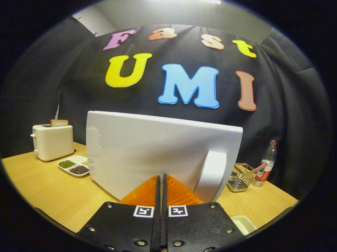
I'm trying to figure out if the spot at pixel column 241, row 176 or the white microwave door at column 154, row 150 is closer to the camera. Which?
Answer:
the white microwave door at column 154, row 150
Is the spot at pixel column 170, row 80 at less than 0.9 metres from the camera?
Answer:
yep
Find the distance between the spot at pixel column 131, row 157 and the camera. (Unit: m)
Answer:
about 0.169 metres
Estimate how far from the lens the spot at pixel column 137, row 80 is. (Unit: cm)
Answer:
about 60.8 centimetres
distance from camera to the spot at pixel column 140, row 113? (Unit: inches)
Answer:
about 23.8 inches
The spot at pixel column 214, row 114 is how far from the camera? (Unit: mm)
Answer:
about 576 millimetres
